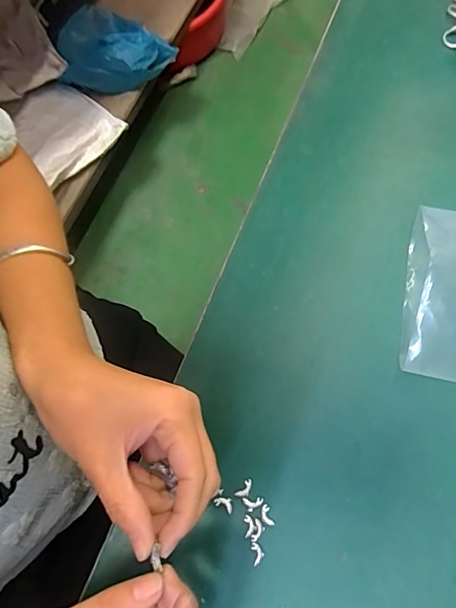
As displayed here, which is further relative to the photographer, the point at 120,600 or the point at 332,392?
the point at 332,392

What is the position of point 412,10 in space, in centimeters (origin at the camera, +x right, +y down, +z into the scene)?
(18.7, -28.6, 41.6)

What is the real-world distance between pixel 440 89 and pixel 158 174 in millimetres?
1014

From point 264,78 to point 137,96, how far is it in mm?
419

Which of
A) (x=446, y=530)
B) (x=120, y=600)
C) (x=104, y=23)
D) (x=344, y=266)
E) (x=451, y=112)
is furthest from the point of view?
(x=104, y=23)

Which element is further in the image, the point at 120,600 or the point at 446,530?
the point at 446,530

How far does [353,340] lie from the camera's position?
314mm

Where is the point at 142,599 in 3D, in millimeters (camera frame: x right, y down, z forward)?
(-37, 137, 193)

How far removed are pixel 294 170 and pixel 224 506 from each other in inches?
10.95

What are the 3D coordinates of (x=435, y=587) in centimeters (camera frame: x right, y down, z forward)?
(14.1, 19.1, 25.1)

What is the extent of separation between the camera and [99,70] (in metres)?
1.092

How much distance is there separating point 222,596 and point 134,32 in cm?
115.9

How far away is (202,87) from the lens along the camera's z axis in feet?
4.535

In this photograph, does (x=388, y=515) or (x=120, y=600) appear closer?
(x=120, y=600)

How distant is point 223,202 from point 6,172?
0.921 m

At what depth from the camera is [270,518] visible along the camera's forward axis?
27.9 cm

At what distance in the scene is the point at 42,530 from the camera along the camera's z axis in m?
0.316

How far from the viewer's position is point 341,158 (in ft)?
1.226

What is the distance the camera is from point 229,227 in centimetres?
118.2

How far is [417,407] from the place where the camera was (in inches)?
11.27

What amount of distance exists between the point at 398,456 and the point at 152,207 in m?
1.094

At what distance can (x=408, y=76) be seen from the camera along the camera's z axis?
0.395 m

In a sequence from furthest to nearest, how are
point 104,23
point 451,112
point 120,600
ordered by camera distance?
point 104,23 > point 451,112 > point 120,600
